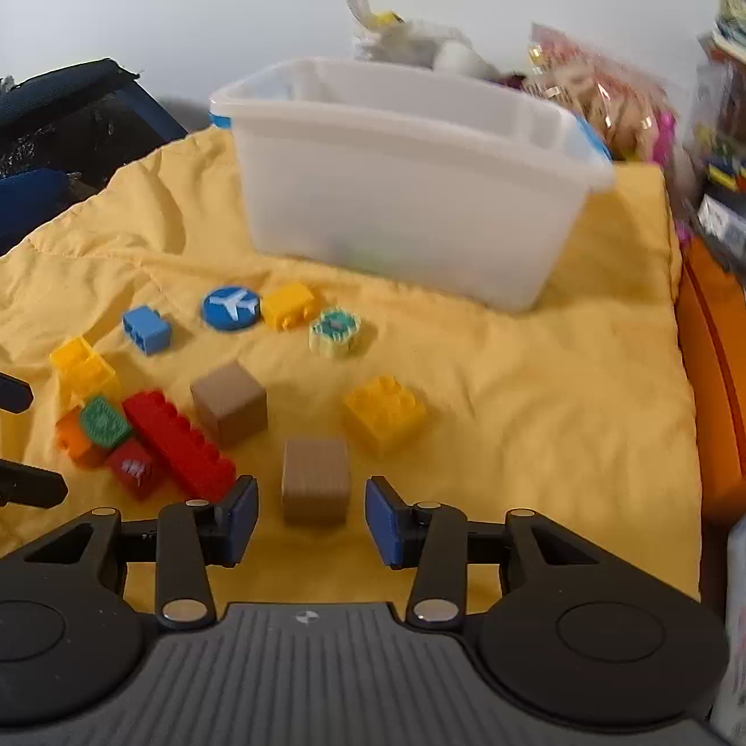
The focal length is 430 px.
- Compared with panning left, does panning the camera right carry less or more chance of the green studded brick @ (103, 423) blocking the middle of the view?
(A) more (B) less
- B
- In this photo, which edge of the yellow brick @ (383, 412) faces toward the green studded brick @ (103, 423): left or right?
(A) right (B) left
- B
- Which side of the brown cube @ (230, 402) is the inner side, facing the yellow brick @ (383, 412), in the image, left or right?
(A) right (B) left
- A
